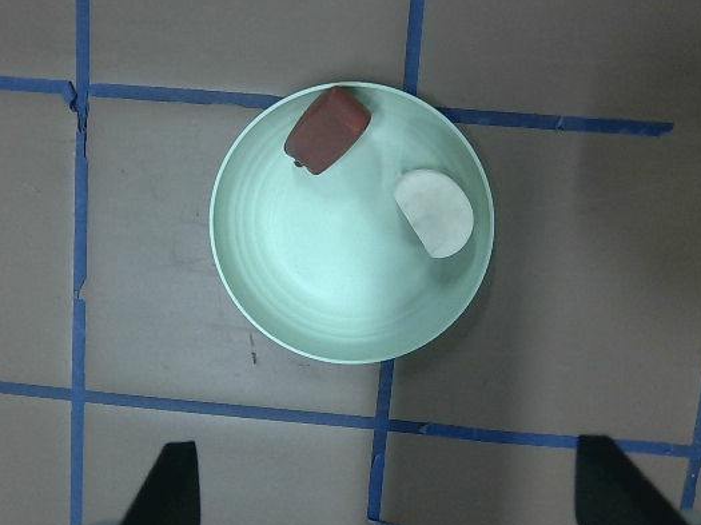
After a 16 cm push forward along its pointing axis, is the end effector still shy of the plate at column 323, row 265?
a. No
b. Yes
b
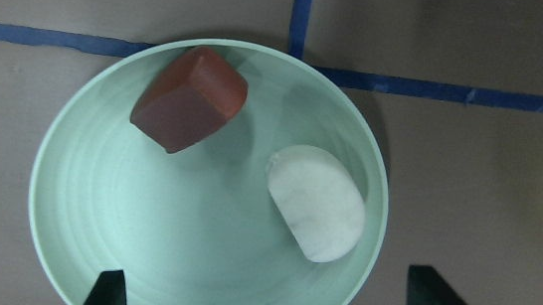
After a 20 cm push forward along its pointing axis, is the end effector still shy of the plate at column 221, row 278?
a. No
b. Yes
a
